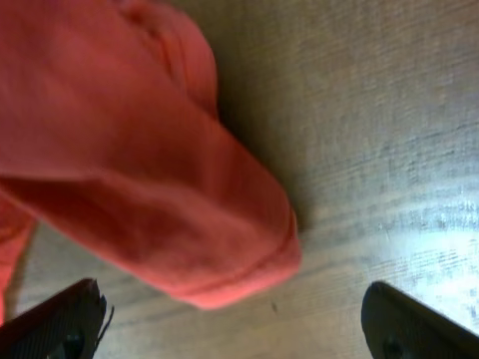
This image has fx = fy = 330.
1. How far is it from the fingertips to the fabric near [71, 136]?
About 6.4 centimetres
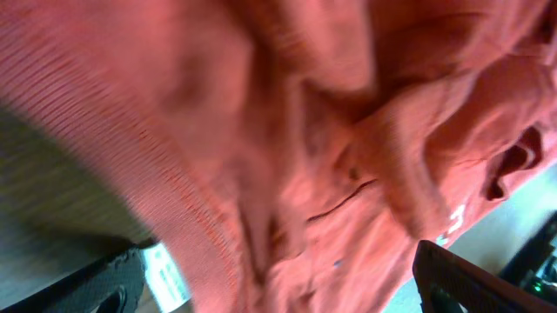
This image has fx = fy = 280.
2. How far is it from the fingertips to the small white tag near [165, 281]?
About 4.5 centimetres
